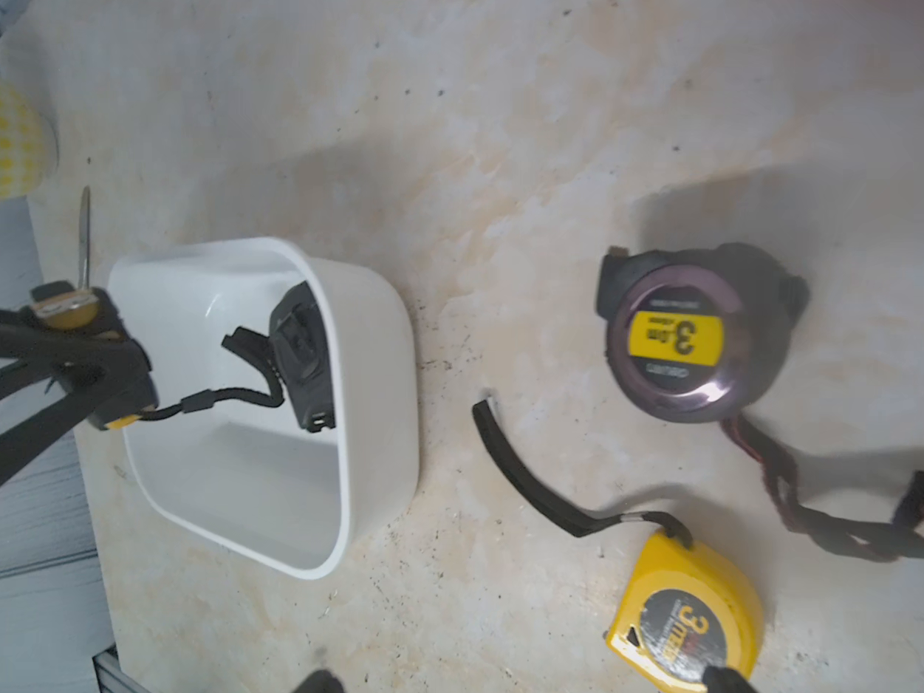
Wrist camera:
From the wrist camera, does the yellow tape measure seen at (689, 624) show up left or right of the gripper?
right

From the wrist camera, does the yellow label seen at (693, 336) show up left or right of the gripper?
right

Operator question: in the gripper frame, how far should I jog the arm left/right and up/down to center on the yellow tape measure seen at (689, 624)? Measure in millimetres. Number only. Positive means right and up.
[64, -76]

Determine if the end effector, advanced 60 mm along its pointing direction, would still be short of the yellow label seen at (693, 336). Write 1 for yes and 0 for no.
1

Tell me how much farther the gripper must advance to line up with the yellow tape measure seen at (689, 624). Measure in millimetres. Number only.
77

